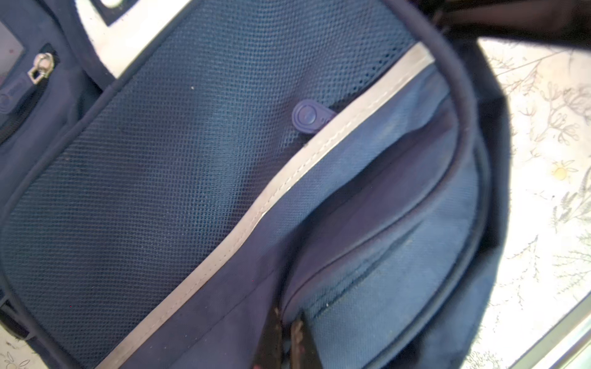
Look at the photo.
> Compute the norm of the vector from the surface at (172, 316) to the surface at (260, 99). Report lengths in meters. Digits only.
0.104
> What's the distance to the surface at (278, 140) from the camera position, in meters? Digits only.
0.087
> the depth at the surface at (371, 96), in meters? Digits only.
0.072
